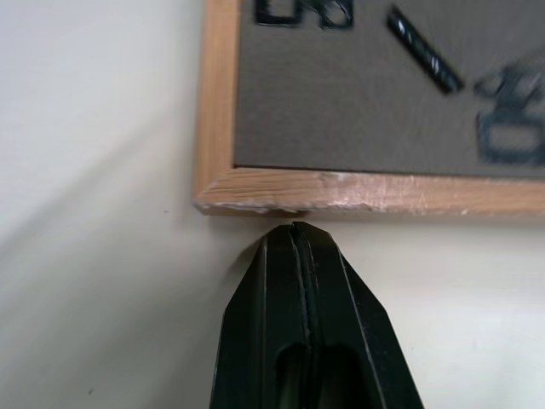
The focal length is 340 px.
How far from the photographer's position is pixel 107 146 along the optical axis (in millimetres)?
105

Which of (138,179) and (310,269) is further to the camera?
(138,179)

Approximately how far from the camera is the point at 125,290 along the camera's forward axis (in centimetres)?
9.3

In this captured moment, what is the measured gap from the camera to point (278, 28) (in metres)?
0.091

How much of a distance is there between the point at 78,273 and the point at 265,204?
2.27 inches

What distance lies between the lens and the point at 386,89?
89 mm

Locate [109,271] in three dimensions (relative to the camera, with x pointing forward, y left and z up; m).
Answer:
(0.093, 0.044, -0.019)

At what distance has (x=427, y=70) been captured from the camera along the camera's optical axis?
0.092m

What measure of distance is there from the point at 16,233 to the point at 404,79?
0.381ft

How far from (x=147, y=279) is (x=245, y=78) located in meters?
0.061

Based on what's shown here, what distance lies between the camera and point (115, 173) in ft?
0.336

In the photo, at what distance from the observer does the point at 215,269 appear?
97 millimetres

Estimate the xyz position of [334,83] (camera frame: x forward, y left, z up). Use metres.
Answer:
(0.089, -0.018, 0.032)

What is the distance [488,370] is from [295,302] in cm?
7.0

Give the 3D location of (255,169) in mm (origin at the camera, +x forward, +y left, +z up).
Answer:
(78, 3, 8)

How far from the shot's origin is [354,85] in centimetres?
8.9

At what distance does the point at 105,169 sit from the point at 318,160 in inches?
2.58

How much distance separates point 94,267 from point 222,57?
6.7 centimetres

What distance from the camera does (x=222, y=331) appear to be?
60mm
